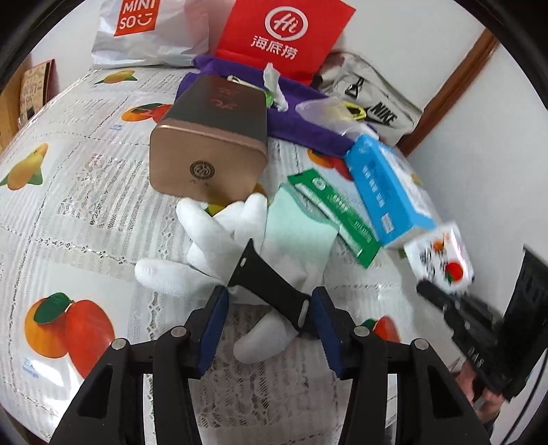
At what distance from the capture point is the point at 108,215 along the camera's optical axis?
0.12 meters

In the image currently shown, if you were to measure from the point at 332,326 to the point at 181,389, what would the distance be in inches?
2.51

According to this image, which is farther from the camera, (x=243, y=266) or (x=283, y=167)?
(x=283, y=167)

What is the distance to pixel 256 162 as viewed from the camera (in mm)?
133

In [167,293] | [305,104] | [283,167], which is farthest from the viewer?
[305,104]

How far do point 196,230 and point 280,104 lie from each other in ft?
0.89

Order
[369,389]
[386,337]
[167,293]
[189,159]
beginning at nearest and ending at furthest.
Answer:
[369,389]
[167,293]
[189,159]
[386,337]

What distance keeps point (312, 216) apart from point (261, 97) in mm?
129

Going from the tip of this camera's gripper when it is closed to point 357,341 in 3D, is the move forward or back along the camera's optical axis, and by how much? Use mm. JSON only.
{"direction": "back", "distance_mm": 61}

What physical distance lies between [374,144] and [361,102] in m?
0.26

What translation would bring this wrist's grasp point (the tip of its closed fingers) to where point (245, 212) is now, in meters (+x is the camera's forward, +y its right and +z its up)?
(0.017, -0.018, 0.053)

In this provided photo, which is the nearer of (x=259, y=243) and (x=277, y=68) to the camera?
(x=259, y=243)

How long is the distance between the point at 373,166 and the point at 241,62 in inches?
13.75

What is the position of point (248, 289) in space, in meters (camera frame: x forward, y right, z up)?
(0.110, -0.012, -0.028)

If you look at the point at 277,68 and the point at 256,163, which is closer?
the point at 256,163

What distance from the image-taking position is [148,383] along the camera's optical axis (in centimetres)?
8.2

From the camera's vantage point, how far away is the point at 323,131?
25.0cm

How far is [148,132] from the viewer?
174mm

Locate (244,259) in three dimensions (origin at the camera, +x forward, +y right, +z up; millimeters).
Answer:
(114, -14, -12)

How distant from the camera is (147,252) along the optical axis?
122mm

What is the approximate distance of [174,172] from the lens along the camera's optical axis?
133mm

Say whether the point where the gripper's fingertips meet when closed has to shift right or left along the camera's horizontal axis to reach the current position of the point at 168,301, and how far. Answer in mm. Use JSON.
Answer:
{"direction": "left", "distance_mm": 62}

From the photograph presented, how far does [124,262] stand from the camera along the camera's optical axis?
11.1 cm

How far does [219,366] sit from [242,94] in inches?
8.39

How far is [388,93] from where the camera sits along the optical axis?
1.267 ft

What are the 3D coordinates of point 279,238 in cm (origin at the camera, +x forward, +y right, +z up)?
(16.0, 0.7, -0.1)

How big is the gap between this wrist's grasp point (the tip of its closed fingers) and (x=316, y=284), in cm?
4.2
